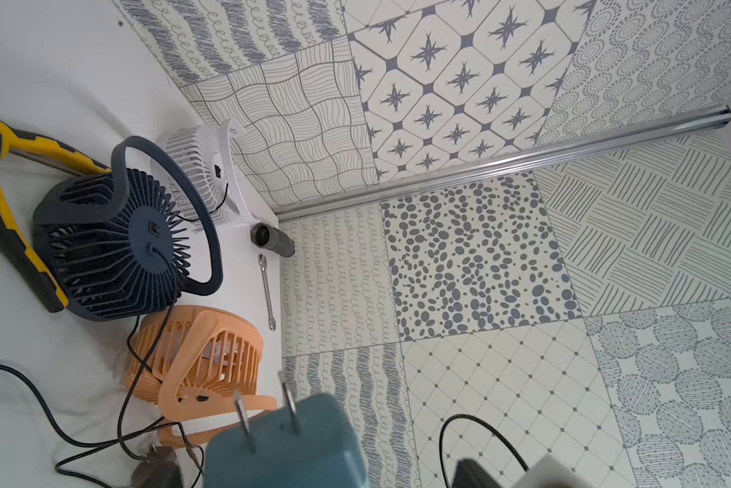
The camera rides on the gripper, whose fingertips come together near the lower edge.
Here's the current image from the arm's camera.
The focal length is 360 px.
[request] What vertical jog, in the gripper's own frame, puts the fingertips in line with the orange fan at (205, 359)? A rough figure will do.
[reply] 13 cm down.
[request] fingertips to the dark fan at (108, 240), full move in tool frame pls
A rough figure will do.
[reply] 17 cm to the left, 2 cm down, 21 cm forward.
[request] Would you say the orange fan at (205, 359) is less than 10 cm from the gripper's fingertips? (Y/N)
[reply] N.
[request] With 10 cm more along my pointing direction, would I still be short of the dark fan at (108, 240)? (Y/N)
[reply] Y.
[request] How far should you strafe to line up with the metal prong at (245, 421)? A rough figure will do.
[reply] 2 cm to the left.
